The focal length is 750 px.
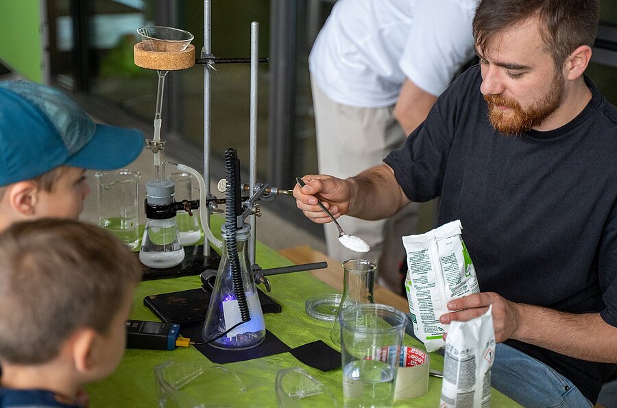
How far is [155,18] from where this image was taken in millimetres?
4594

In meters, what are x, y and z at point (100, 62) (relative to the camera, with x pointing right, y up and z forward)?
(-1.47, 1.00, 5.33)

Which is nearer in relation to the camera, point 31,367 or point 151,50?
point 31,367

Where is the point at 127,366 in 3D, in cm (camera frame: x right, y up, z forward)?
(-30, -27, 125)

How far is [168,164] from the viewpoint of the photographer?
1.57 metres

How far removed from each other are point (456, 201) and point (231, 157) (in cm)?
69

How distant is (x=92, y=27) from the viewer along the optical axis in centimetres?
535

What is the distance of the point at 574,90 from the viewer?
154 cm

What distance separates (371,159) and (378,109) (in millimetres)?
194

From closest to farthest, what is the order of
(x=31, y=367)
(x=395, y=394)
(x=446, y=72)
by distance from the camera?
1. (x=31, y=367)
2. (x=395, y=394)
3. (x=446, y=72)

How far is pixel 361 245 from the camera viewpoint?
54.4 inches

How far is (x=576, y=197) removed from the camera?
1521 millimetres

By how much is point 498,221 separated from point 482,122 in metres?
0.23

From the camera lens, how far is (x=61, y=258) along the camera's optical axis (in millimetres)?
880

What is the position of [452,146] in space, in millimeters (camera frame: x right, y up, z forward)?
(336, 135, 1761)

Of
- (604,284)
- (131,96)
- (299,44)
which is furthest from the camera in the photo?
(131,96)

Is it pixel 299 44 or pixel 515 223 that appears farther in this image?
pixel 299 44

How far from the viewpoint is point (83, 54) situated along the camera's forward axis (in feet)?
17.8

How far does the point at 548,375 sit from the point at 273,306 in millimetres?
557

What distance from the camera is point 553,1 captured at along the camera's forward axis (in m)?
1.46

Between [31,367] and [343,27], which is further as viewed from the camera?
[343,27]

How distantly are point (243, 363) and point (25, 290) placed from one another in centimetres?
49

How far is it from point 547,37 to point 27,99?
97 cm
